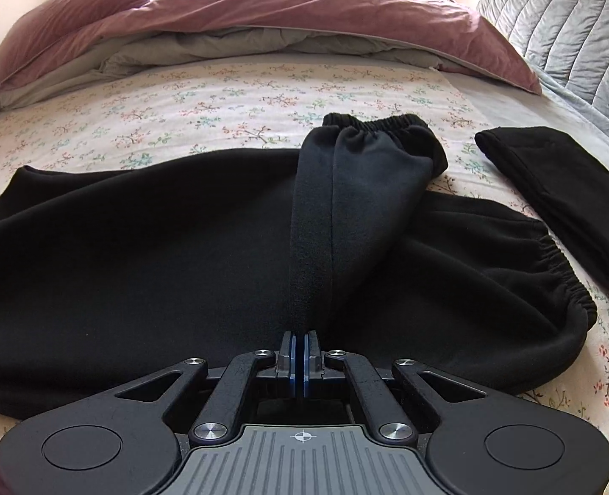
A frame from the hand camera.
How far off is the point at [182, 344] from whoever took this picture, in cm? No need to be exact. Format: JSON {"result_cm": 17}
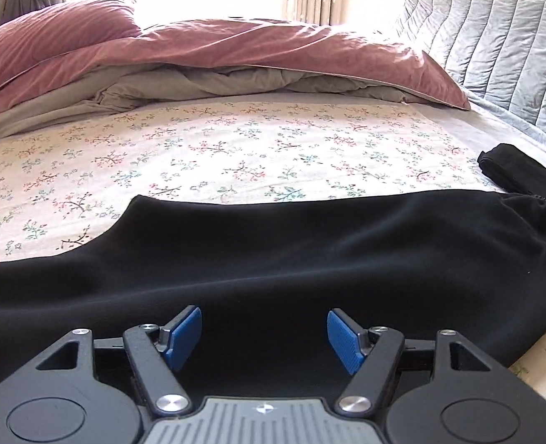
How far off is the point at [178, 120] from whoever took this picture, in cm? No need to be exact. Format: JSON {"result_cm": 55}
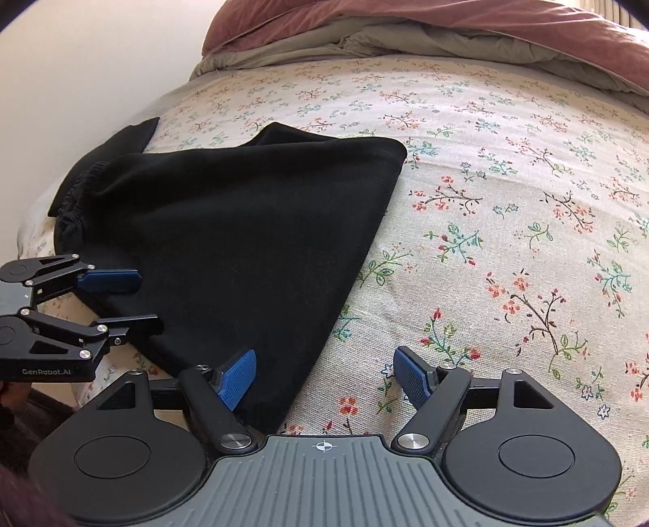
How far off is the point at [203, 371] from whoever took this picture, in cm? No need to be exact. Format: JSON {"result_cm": 9}
